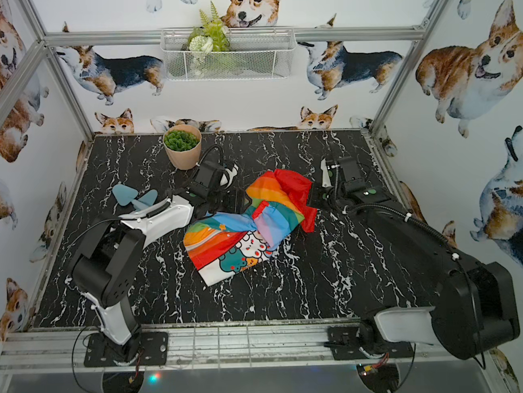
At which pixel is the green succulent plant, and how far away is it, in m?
(177, 141), 1.040 m
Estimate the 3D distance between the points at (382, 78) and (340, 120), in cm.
22.7
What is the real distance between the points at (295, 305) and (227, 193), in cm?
36.0
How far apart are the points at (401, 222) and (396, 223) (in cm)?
0.8
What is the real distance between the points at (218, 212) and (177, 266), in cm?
22.7
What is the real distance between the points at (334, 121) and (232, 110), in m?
0.43
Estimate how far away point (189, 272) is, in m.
0.88
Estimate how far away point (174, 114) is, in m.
1.23
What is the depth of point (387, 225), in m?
0.56
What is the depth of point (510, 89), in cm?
70.6
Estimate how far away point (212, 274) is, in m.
0.85
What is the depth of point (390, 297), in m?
0.83
